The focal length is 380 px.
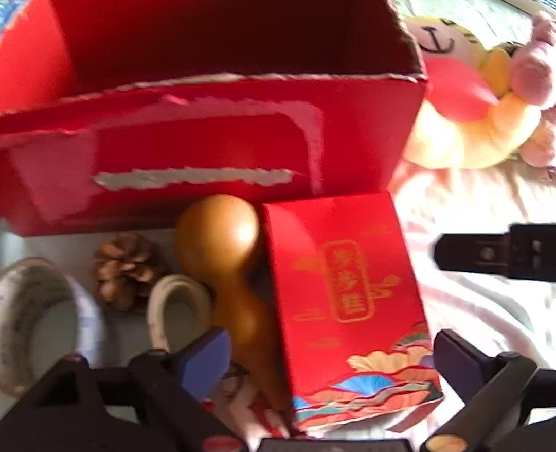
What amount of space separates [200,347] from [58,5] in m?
0.350

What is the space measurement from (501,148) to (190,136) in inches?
9.70

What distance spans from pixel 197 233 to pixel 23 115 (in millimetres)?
126

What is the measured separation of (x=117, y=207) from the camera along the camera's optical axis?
0.815 feet

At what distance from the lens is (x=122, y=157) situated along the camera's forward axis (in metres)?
0.209

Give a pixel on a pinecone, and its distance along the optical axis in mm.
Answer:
[126, 269], 223 mm

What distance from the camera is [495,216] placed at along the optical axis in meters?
0.284

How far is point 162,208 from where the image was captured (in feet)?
0.831

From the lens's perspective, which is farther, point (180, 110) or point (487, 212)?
point (487, 212)

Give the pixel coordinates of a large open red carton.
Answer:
(201, 53)

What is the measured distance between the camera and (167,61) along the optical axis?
14.44 inches

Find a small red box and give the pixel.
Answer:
[345, 295]

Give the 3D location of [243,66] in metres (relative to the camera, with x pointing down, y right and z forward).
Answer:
(-0.170, -0.041, 0.386)

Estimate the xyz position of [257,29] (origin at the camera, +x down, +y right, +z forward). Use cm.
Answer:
(-20.0, -2.6, 35.3)

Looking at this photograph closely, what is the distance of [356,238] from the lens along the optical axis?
221 millimetres

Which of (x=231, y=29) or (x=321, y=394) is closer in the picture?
(x=321, y=394)

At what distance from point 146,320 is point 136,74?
26.8cm

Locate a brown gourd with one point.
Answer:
[227, 269]

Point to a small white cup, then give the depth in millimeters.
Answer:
[178, 310], 241 millimeters

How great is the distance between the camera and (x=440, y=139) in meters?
0.279

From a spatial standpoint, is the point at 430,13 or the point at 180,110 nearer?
the point at 180,110

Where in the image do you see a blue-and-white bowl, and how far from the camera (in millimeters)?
[36, 315], 232 millimeters

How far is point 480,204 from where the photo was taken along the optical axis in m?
0.288
